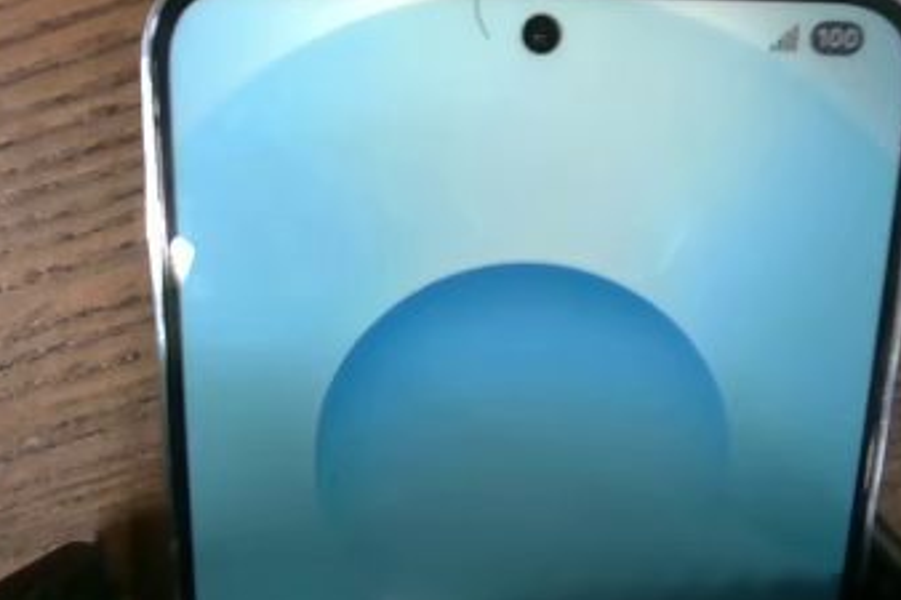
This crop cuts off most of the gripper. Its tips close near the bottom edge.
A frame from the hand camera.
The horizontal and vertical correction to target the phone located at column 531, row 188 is zero inches right and two inches up.
